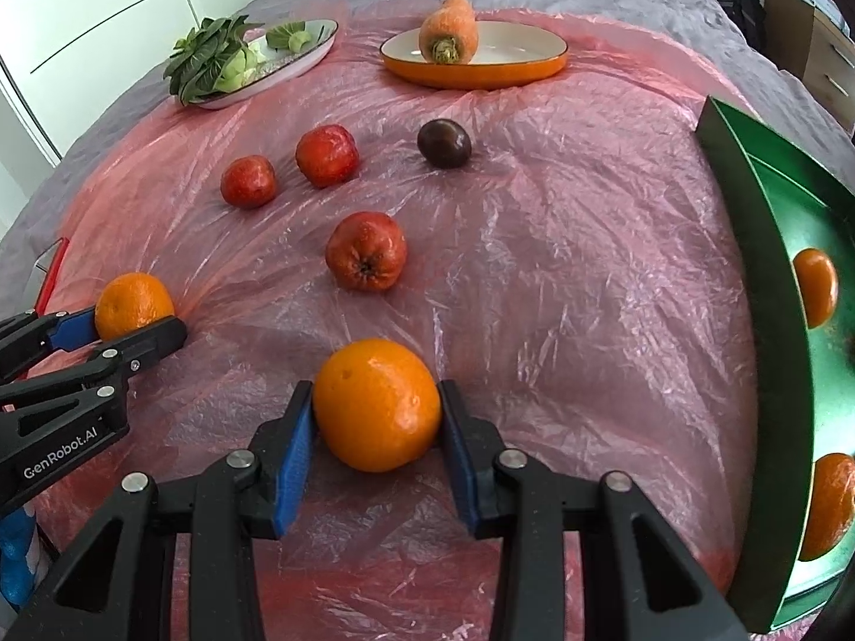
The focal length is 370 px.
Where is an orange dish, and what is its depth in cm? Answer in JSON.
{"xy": [493, 68], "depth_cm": 21.1}
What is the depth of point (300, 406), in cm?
10.1
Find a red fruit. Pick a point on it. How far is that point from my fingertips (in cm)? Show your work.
Where the fingertips would meet: pixel (378, 396), depth ≈ 12.9 cm
Red fruit: pixel (364, 255), depth ≈ 13.6 cm
Forward = object depth - fingertip depth = 13.6 - 12.9 = 0.7 cm
Right of the fingertips ≈ -0.5 cm
Down from the fingertips ≈ -5.2 cm
Distance = √(forward² + right² + down²) = √(0.7² + (-0.5)² + (-5.2)²) = 5.3 cm
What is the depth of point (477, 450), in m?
0.080
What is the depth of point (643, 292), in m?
0.108
